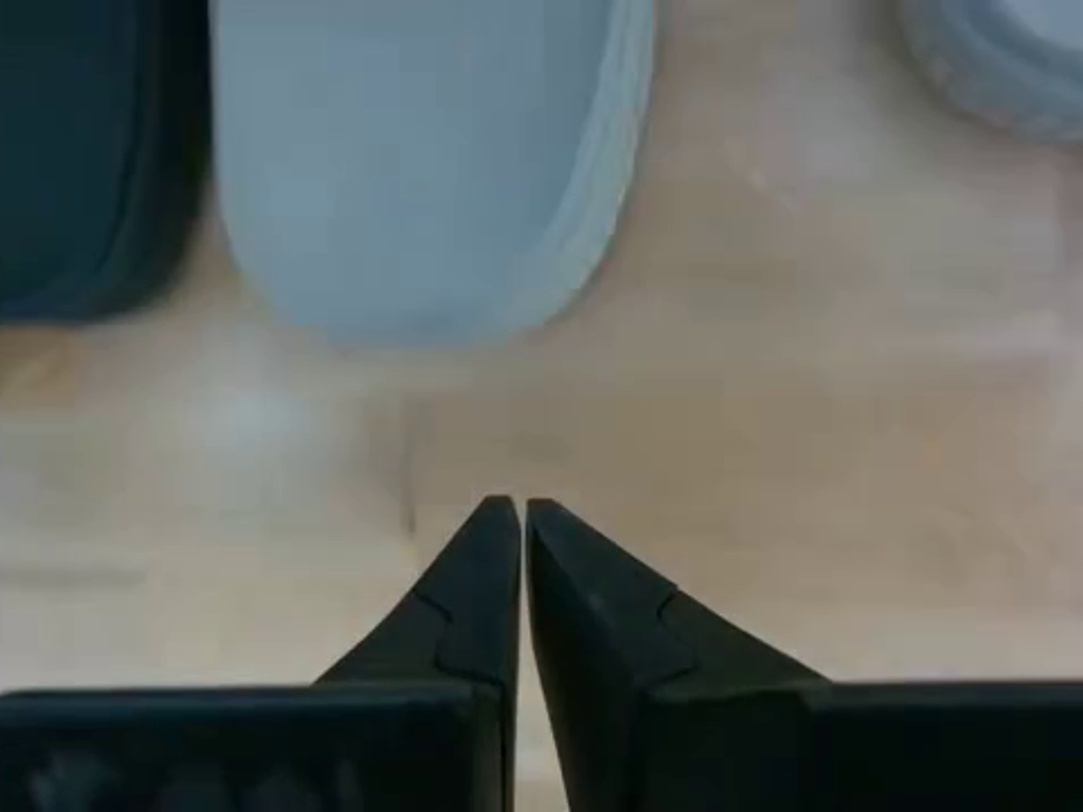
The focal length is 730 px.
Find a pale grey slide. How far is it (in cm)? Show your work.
Position in the image: (416, 159)
Opposite edges: (217, 172), (632, 172)
Span in the image = 632 - 217 = 415 px
True span ~ 7.9 cm
Depth = focal length * true span / span in the image = 730 * 7.9 / 415 = 13.9 cm
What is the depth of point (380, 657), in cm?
6.2
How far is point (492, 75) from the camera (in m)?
0.13
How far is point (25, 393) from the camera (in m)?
0.21
